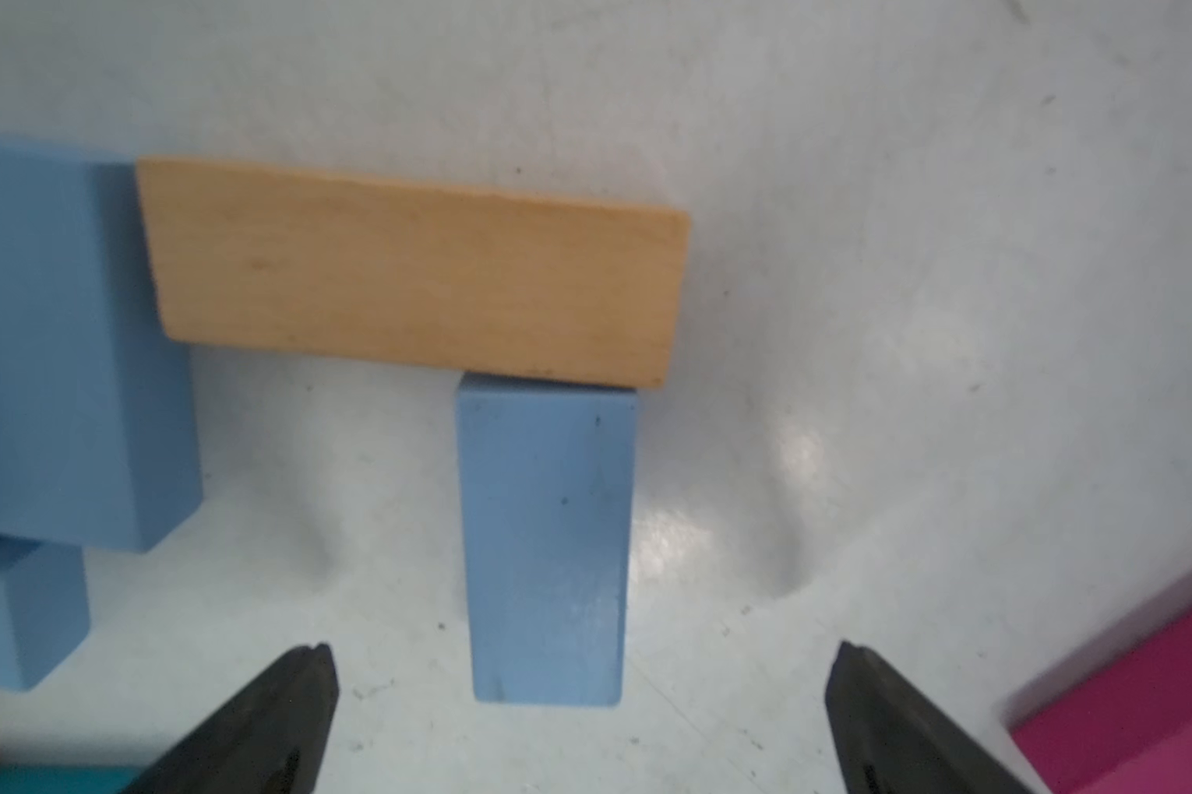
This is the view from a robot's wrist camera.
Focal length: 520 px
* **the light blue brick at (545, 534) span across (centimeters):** 2.7
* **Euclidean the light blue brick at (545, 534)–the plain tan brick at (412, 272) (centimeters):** 4.4
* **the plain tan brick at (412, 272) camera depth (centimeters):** 7.2
